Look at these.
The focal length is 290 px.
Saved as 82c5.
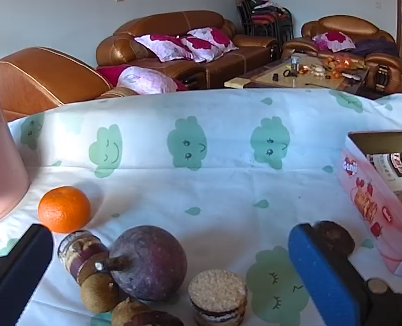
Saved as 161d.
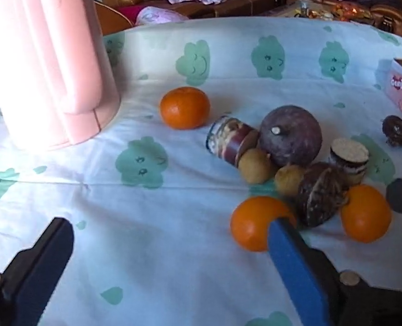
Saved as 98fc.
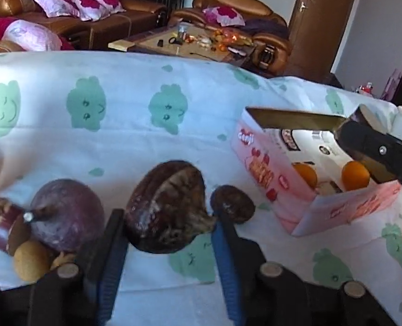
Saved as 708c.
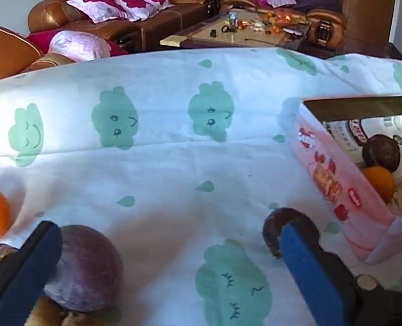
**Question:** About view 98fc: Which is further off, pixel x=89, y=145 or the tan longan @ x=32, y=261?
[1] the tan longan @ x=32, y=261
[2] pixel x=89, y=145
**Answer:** [2]

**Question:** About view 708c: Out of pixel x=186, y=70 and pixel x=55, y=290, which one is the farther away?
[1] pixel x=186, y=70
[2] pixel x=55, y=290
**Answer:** [1]

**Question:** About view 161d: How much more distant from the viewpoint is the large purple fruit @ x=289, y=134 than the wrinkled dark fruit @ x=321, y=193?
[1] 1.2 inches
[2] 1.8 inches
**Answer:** [1]

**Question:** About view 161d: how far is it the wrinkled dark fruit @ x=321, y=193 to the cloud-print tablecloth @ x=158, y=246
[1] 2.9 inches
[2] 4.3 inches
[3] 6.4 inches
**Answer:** [2]

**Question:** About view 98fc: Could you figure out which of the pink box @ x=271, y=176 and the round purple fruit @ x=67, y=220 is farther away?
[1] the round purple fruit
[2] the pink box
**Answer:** [2]

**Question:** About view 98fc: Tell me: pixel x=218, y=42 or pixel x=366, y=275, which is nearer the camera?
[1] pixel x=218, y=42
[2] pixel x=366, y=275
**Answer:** [2]

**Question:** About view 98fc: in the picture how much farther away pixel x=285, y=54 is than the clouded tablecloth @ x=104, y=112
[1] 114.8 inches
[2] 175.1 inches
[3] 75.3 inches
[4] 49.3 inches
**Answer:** [1]

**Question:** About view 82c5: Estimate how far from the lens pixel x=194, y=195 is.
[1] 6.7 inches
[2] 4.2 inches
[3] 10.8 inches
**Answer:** [3]

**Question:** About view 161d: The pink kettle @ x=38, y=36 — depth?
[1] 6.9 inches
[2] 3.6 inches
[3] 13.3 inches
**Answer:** [1]

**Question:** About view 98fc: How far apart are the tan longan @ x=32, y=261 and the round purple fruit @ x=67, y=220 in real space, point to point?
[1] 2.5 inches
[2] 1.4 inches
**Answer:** [2]

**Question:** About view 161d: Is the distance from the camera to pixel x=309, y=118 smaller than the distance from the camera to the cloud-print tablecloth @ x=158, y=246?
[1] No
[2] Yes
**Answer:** [1]

